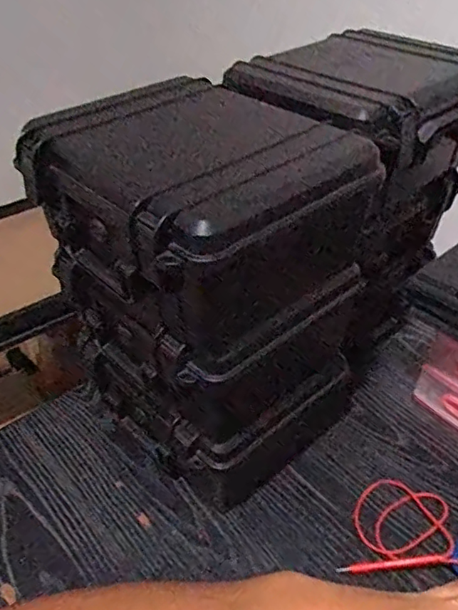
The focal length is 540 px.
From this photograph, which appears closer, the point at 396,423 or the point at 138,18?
the point at 138,18

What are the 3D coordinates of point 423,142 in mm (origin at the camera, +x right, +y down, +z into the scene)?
(198, -165, 565)

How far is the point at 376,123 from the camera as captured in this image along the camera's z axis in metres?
0.53

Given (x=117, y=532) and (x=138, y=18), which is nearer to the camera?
(x=138, y=18)

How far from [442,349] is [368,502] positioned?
0.21 m

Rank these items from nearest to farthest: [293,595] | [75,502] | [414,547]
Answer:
[293,595], [414,547], [75,502]

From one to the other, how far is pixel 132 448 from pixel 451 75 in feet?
1.85

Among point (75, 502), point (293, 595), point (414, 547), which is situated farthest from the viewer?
point (75, 502)

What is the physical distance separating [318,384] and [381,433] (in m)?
0.13

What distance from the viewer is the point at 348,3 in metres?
0.78

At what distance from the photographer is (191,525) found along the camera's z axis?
0.59 meters

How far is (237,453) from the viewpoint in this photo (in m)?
0.55

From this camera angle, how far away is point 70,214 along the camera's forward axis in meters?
0.49

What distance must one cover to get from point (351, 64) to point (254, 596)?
0.57 metres

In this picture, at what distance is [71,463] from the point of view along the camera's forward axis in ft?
2.14

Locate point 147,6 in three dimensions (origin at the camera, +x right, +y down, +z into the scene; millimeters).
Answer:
(-79, -289, 534)

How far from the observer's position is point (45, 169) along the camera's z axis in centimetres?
46.1

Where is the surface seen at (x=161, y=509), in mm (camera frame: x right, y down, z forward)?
(-78, 234, 607)

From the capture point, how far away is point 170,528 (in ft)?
1.95

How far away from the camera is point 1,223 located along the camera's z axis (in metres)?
0.92

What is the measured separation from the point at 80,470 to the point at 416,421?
42.7 centimetres

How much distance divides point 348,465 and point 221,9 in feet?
1.82
